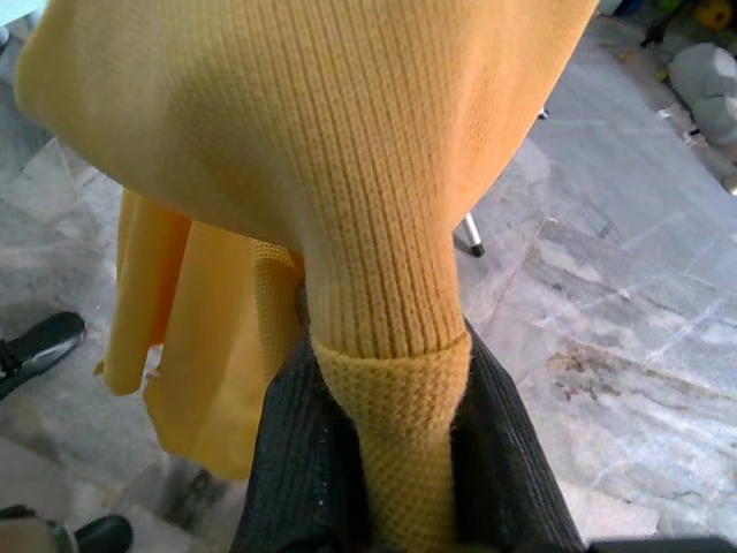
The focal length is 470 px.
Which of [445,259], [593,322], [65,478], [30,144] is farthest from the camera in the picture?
[593,322]

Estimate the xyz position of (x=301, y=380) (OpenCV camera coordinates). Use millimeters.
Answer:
(-10, 16, 67)

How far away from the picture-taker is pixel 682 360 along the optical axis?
1114mm

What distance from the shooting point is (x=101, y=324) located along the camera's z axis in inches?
31.11

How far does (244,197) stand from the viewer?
71mm

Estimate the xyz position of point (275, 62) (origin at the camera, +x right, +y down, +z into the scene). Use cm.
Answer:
(-1.1, -2.6, 5.7)

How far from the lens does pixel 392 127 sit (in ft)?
0.186

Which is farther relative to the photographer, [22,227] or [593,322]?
[593,322]

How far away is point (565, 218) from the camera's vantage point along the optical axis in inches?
46.78

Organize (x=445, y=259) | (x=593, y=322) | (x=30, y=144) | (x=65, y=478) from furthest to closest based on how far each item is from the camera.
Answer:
1. (x=593, y=322)
2. (x=30, y=144)
3. (x=65, y=478)
4. (x=445, y=259)

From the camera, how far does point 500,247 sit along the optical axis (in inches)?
42.96

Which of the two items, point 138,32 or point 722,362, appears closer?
point 138,32

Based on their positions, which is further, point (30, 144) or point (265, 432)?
point (30, 144)

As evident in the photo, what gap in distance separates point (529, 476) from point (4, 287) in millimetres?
949

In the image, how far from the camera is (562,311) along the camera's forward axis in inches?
42.11

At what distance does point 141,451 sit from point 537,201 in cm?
101.8

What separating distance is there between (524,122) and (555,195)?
1.213 meters

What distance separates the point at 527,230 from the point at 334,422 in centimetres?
114.9

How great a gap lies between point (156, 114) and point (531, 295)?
1072 millimetres

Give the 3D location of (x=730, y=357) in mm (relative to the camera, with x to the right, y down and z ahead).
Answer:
(907, 216, 1162)

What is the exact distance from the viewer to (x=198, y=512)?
2.378ft

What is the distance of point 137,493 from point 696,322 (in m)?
1.289

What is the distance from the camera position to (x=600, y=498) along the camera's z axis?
0.919 metres
